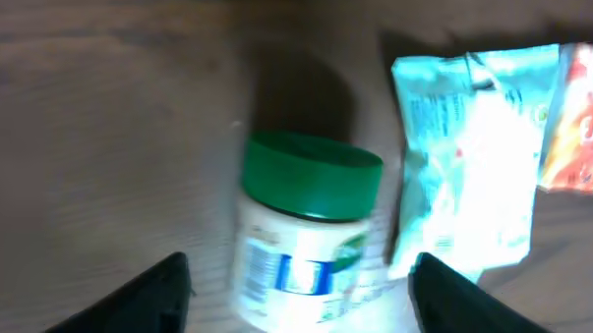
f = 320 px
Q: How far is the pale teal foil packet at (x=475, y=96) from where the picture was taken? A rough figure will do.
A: around 6 in
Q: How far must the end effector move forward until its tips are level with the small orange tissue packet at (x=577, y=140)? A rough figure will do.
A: around 3 in
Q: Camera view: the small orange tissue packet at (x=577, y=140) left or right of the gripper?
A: right
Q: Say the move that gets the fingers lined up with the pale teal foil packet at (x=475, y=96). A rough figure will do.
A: right by 3 in / up by 1 in
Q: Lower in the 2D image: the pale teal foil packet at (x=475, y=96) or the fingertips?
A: the fingertips
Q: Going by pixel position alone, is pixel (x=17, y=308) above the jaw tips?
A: no
